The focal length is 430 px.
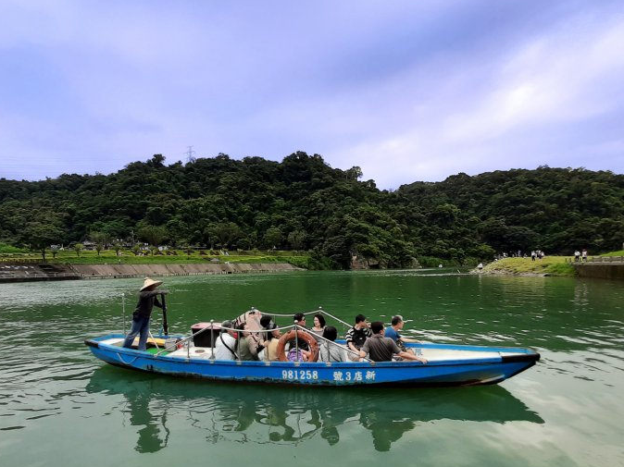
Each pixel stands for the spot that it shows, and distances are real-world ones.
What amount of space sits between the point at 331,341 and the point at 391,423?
2449mm

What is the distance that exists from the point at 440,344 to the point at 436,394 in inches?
70.7

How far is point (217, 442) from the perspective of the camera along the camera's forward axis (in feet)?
24.7

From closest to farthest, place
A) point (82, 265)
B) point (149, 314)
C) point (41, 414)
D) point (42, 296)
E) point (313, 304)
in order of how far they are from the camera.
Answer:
point (41, 414) < point (149, 314) < point (313, 304) < point (42, 296) < point (82, 265)

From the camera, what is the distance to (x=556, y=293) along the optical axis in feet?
108

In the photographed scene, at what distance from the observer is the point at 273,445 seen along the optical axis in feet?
24.4

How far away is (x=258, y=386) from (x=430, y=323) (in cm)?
1235

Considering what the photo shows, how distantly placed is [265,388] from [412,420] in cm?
371

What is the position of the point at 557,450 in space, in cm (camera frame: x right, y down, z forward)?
(414, 368, 712)

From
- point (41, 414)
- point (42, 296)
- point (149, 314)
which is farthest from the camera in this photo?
point (42, 296)

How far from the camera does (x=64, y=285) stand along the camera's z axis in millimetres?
50840

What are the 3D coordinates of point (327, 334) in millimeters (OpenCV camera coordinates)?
(386, 2598, 10824)

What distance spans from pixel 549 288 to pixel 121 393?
3738cm

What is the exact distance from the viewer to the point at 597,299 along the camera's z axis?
1112 inches

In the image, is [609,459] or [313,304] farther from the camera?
[313,304]

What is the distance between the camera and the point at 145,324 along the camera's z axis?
12.0 m

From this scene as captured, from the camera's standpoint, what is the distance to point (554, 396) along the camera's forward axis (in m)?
9.83

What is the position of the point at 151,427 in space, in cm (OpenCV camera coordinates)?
(-320, 389, 832)

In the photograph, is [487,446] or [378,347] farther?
[378,347]

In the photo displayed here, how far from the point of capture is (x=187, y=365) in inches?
432

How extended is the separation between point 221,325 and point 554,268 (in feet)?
180

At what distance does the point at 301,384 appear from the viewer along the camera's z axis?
33.6 ft

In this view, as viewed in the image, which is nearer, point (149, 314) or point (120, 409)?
point (120, 409)
